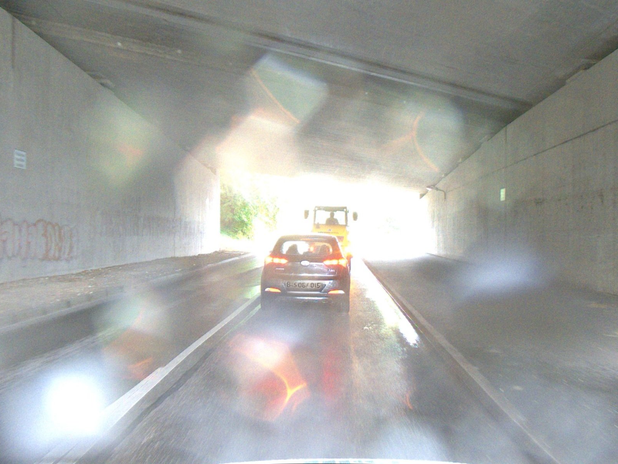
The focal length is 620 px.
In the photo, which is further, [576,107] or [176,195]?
[176,195]

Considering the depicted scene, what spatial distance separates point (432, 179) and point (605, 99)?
26173 mm

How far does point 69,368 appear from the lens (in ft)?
22.7

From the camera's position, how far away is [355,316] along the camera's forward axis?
11257 millimetres

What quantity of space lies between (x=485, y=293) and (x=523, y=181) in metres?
7.98

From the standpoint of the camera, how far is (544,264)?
1930cm

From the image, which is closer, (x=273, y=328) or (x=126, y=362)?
(x=126, y=362)

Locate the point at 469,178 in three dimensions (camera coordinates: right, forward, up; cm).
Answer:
(781, 3013, 250)

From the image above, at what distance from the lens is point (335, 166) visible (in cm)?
3714

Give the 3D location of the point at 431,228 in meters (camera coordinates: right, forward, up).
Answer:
(8.35, 42.37, 0.24)

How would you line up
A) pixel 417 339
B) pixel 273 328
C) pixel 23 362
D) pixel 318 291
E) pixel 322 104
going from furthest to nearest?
pixel 322 104 > pixel 318 291 > pixel 273 328 > pixel 417 339 > pixel 23 362

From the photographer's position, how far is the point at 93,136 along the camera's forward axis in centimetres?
1947

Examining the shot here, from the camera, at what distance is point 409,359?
7683 mm

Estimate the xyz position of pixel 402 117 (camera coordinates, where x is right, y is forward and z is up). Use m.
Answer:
(3.72, 24.74, 4.33)

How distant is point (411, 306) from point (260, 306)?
3016 millimetres

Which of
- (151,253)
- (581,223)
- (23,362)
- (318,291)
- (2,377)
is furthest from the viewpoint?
(151,253)

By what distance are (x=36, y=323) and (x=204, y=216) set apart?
25648 millimetres

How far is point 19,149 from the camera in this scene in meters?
14.9

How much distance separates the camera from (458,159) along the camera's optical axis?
33.3 meters

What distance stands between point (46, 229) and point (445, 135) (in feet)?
57.2

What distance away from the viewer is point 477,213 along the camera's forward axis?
2839cm

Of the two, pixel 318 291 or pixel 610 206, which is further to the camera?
pixel 610 206

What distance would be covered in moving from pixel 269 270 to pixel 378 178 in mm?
30711
